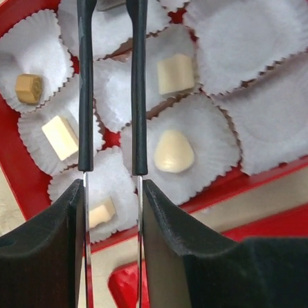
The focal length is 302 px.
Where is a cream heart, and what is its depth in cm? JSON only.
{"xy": [173, 151], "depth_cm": 23.6}
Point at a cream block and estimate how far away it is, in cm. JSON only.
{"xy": [60, 137], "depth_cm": 26.7}
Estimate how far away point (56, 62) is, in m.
0.274
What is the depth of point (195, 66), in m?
0.230
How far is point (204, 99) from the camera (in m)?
0.232
